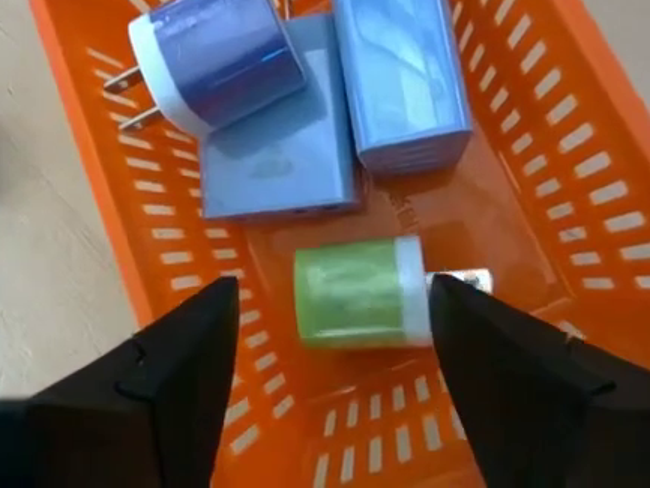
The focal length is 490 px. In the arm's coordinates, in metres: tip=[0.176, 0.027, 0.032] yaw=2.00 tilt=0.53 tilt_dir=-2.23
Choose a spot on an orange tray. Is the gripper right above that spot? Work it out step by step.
Orange tray: at (568, 209)
Spot straight below the gripper: (351, 293)
Error right in the image ≈ 0.055 m
Error up in the image ≈ 0.021 m
Image right, in the arm's axes = (cos(yaw), sin(yaw)) = (cos(2.00), sin(2.00)) = (-0.416, 0.909)
Image up, in the arm's axes = (-sin(yaw), cos(yaw)) = (-0.909, -0.416)
Move = error right × image right + error up × image up = 0.055 × (-0.416, 0.909) + 0.021 × (-0.909, -0.416) = (-0.042, 0.041) m
Target = tip + move = (0.176, 0.027) + (-0.042, 0.041) = (0.134, 0.068) m
Distance to move = √((-0.042)² + 0.041²) = 0.059 m
Lined up (within 0.02 m)? 0.059 ≥ 0.02, so no
